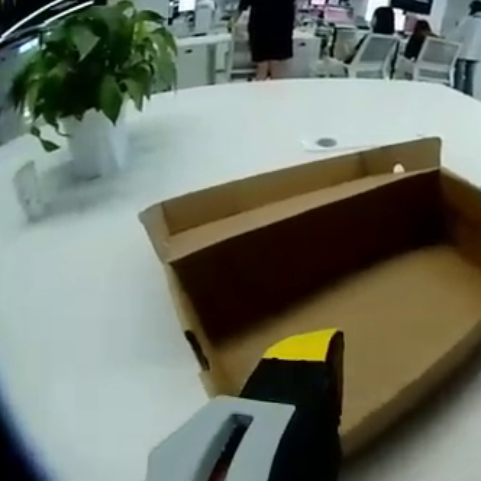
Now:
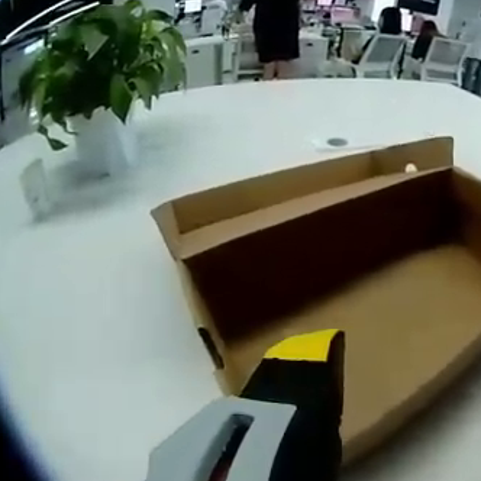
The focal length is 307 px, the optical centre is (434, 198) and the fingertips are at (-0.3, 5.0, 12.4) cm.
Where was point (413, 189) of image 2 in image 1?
[401, 190]
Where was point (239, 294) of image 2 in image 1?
[226, 296]
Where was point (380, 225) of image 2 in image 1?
[367, 226]
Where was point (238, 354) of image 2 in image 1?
[226, 355]
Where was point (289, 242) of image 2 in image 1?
[276, 244]
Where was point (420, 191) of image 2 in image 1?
[408, 192]
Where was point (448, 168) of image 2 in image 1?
[435, 169]
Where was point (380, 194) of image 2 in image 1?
[367, 195]
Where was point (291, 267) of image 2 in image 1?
[278, 268]
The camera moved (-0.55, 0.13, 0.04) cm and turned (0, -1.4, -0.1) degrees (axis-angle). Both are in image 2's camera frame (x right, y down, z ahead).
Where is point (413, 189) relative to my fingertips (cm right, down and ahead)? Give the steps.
In image 1: (401, 190)
Lens distortion: small
Corrected for the turn = (401, 190) rotated by (0, 1.4, 0.1) degrees = (409, 190)
Parallax in x = 409 - 413 = -4 px, too small to triangulate
Depth ~ 31.1 cm
Right of the camera = (x - centre x) * depth / focal length = (413 - 434) * 31.1 / 307 = -2.1 cm
Down from the camera = (y - centre y) * depth / focal length = (189 - 198) * 31.1 / 307 = -0.9 cm
Offset = (right, down, depth) - fingertips = (-2.1, -0.9, 31.1) - (-0.3, 5.0, 12.4) = (-1.8, -5.9, 18.7) cm
If I closed now, would that point be between the fingertips? no
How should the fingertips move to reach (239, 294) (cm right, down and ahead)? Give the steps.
In image 1: (226, 296)
Lens distortion: too large to triangulate
Depth ~ 20.5 cm
Right of the camera ~ -15.9 cm
Down from the camera ~ 7.9 cm
Offset = (right, down, depth) - fingertips = (-15.9, 7.9, 20.5) - (-0.3, 5.0, 12.4) = (-15.6, 2.9, 8.1) cm
If I closed now, would that point be between the fingertips? no
